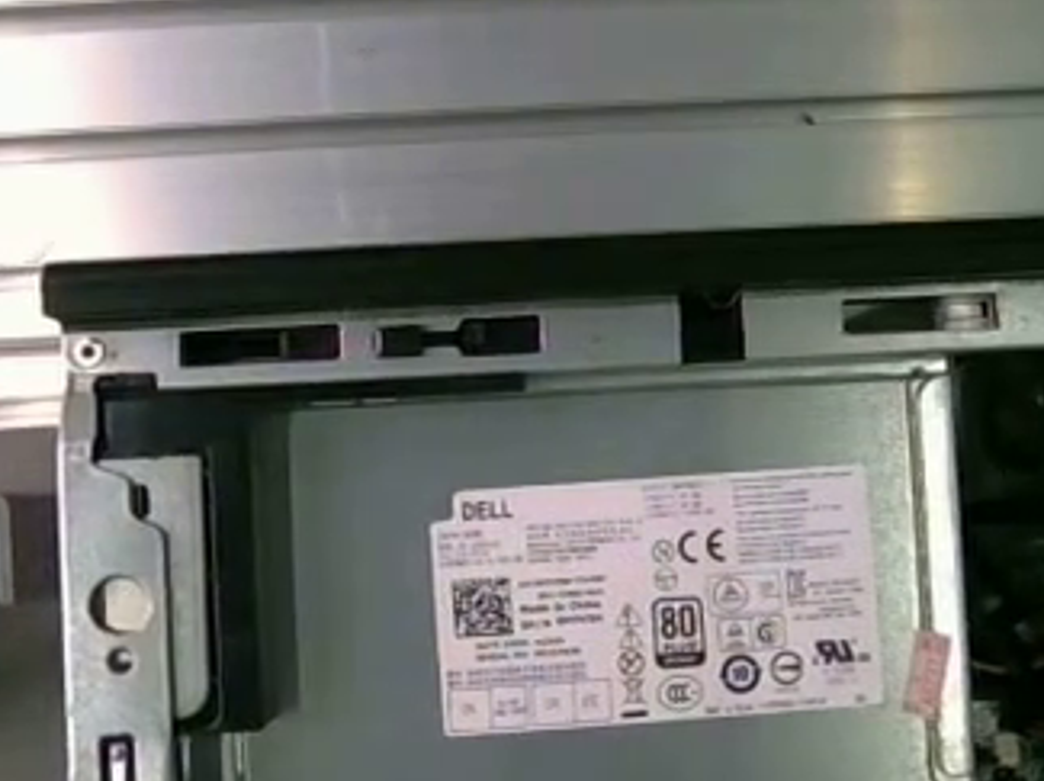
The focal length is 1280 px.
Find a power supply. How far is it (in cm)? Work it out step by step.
Position in the image: (589, 612)
Endpoints: (286, 623), (960, 581)
Size in pixels = sqrt((960 - 286)^2 + (623 - 581)^2) = 675 px
Actual size: about 11.8 cm
Distance from the camera = focal length * actual size / size in pixels = 1280 * 11.8 / 675 = 22.4 cm
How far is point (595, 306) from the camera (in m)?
0.213
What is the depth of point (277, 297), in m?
0.212
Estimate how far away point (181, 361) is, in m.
0.212
